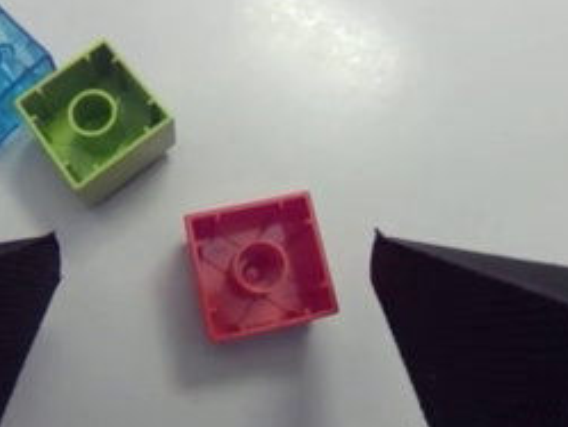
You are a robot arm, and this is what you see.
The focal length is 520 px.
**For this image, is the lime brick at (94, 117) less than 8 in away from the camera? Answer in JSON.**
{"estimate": true}

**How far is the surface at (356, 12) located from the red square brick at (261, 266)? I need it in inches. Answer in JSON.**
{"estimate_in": 3.8}

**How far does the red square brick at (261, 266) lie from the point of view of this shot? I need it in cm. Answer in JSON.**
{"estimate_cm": 12.9}

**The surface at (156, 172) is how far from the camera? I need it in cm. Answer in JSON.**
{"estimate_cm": 14.6}

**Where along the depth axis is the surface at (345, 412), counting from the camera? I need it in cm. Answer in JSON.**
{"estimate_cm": 14.1}

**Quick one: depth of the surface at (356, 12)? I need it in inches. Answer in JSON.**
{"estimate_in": 6.7}

